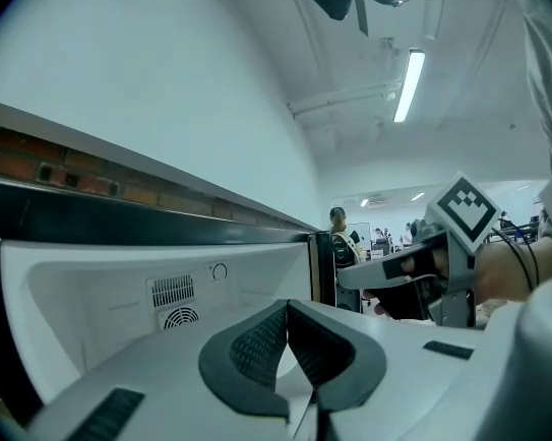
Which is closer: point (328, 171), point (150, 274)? point (150, 274)
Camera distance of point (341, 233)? 1.33m
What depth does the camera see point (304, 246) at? 0.33m
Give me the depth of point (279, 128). 1.19m
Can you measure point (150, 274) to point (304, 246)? 0.30m
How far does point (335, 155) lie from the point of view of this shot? 2.99m
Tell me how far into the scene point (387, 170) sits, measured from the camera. 2.57m
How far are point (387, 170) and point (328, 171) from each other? 1.22m
